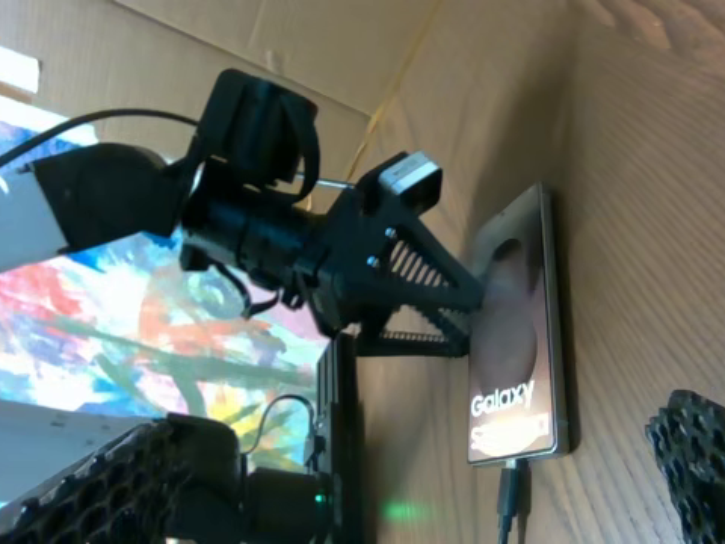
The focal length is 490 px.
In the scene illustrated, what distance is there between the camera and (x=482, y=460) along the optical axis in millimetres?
267

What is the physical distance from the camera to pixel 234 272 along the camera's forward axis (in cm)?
36.0

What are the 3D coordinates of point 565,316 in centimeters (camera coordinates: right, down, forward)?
(10.7, 2.3, 25.1)

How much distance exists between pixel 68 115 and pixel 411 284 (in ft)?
2.491

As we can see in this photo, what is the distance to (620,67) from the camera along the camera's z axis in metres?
0.272

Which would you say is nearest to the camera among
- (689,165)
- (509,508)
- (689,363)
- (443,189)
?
(689,363)

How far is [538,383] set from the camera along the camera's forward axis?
9.52 inches

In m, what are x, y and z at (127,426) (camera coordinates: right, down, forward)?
(-0.177, 0.118, 0.384)

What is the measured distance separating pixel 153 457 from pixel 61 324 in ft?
3.710

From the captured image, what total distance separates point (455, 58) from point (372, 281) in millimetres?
382

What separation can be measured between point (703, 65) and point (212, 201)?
0.920ft

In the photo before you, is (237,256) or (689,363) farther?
(237,256)

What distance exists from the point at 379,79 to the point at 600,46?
504 millimetres

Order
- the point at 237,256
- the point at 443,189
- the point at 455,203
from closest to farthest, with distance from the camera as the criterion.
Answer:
the point at 237,256 → the point at 455,203 → the point at 443,189

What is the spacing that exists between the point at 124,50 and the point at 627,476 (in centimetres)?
82.0

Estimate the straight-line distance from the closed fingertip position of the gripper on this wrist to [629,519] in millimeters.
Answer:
146

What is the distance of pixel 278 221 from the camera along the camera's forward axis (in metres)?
0.314

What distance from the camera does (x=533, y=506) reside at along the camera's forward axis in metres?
0.232

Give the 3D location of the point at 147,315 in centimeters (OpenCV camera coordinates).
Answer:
(-44.7, 9.0, 105.2)

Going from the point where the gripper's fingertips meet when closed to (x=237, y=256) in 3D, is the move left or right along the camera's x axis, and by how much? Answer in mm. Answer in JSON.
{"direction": "left", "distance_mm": 85}

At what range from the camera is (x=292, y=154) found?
12.96 inches

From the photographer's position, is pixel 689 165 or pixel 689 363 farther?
pixel 689 165

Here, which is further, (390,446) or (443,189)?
(443,189)

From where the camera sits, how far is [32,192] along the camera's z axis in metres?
0.285

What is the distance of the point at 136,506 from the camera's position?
9.0cm

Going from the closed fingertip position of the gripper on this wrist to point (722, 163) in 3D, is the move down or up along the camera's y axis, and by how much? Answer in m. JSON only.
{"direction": "up", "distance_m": 0.079}

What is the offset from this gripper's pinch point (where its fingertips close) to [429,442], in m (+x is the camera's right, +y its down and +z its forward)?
(0.041, 0.085, 0.247)
